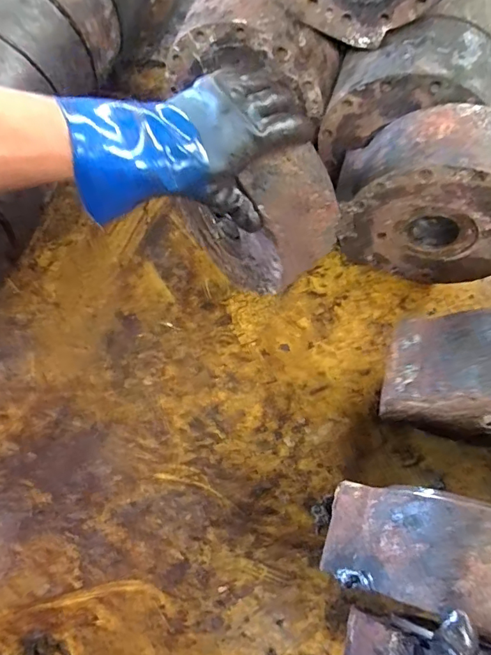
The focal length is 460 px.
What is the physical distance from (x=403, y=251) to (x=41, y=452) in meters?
0.55

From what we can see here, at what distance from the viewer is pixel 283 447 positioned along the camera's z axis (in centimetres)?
59.3

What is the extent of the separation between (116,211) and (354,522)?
14.59 inches

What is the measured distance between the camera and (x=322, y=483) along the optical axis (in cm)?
57.3

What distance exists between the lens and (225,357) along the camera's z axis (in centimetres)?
64.6

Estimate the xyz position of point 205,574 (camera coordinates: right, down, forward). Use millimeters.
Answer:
(-49, 301, 531)

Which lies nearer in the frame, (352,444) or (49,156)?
(49,156)

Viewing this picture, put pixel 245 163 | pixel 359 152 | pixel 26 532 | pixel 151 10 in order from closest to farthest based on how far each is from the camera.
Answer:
pixel 245 163
pixel 26 532
pixel 359 152
pixel 151 10

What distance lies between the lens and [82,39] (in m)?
0.66

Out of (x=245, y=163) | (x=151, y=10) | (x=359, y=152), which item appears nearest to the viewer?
(x=245, y=163)

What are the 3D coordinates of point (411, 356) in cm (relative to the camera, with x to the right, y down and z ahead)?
(17.3, 3.2, 47.9)

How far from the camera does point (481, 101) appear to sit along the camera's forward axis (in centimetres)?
52.9

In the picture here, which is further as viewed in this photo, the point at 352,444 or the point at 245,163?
the point at 352,444

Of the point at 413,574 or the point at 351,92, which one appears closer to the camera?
the point at 413,574

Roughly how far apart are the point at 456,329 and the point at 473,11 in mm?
373

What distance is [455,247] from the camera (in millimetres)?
598

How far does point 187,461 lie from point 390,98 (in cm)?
50.1

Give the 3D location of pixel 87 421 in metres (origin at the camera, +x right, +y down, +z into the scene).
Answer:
(-0.215, 0.129, 0.609)

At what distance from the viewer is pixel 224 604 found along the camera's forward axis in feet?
1.70

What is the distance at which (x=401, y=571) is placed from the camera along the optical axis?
366 millimetres

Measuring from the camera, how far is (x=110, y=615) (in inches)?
20.12

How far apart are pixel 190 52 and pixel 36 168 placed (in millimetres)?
341

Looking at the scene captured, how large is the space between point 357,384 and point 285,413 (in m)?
0.11
